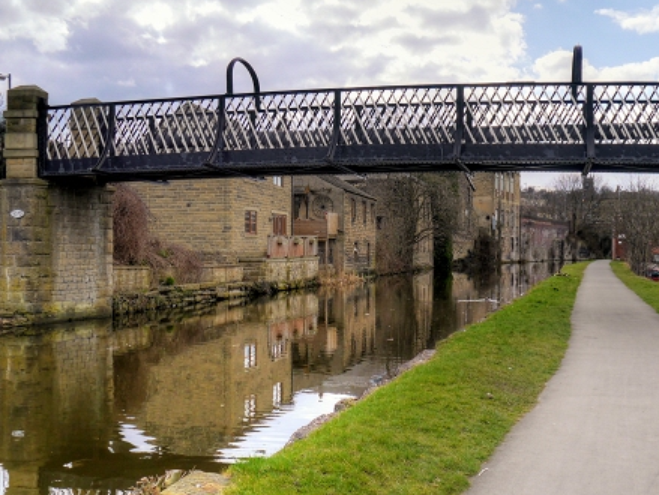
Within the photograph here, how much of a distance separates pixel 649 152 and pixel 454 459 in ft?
41.5

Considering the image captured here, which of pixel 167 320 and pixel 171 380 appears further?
pixel 167 320

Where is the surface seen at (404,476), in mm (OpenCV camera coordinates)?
(574, 1752, 5785)

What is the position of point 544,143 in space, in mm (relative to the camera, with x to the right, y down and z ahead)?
(4852, -2361, 17068)

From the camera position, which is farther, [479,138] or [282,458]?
[479,138]

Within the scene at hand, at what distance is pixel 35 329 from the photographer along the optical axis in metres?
20.3

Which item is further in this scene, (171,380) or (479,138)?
(479,138)

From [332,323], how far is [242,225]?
15164mm

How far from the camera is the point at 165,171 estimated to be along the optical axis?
20493 millimetres

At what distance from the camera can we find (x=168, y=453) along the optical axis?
343 inches

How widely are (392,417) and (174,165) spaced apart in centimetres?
1374

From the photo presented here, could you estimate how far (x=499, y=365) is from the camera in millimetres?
10803

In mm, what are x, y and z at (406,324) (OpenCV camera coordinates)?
(2277, 2298, 22586)

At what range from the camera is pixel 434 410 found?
781 cm

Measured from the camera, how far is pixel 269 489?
5.30 meters

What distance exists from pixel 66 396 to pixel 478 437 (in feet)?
24.6

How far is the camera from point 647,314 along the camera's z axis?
19.4 meters

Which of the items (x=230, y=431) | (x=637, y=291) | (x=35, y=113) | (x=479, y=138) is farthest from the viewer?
(x=637, y=291)

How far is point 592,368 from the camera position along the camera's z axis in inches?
428

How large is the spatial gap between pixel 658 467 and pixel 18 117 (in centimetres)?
1990

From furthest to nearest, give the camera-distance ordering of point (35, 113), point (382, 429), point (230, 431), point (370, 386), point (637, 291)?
point (637, 291) > point (35, 113) > point (370, 386) > point (230, 431) > point (382, 429)

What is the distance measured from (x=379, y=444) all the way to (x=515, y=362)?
5240 millimetres

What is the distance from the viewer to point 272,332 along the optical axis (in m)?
20.6
